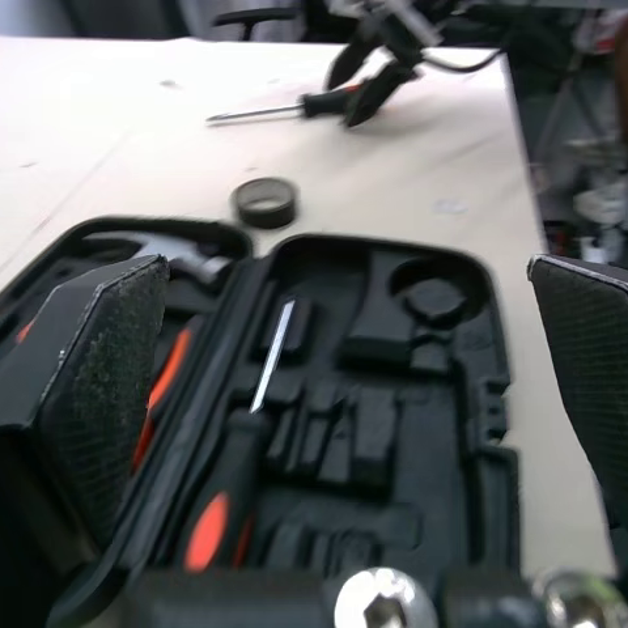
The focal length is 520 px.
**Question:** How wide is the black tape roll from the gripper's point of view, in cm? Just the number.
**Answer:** 4.8

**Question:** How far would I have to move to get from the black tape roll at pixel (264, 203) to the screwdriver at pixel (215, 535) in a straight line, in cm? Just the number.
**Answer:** 25.4

